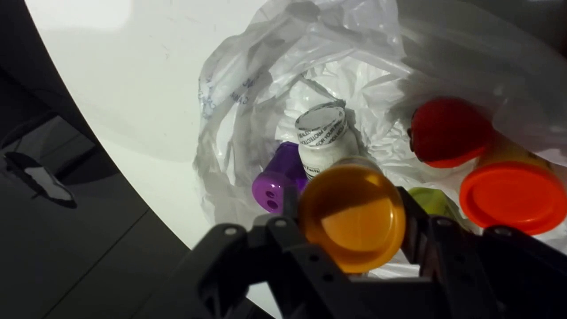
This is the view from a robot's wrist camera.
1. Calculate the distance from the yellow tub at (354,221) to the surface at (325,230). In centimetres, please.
1.4 centimetres.
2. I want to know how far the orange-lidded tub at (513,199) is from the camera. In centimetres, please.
18.4 centimetres.
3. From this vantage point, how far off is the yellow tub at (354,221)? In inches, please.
6.0 inches.
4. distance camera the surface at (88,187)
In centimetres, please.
215.3 centimetres.
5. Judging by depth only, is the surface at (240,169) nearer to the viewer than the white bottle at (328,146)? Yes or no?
No.
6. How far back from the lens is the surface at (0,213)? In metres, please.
1.864 metres.
